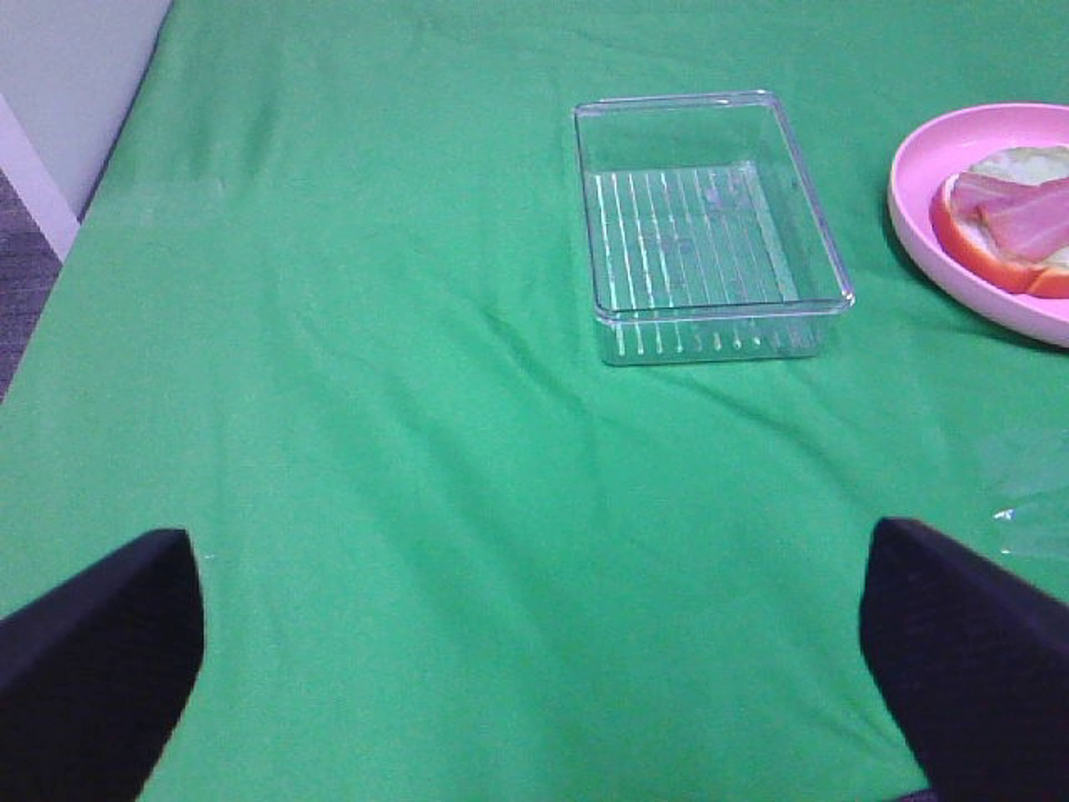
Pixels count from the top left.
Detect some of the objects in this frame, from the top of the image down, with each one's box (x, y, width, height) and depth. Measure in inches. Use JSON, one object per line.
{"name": "pink plate", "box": [889, 104, 180, 244], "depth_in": 21.5}
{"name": "bread slice", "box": [930, 145, 139, 152], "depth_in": 19.0}
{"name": "pink bacon slice", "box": [950, 172, 84, 47], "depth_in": 19.8}
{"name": "pink bacon slice", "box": [977, 177, 92, 85], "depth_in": 18.7}

